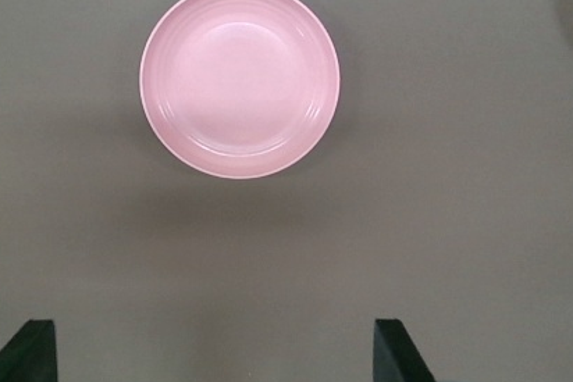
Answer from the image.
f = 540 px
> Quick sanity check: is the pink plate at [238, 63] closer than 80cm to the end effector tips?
yes
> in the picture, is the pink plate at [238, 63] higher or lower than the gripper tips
higher
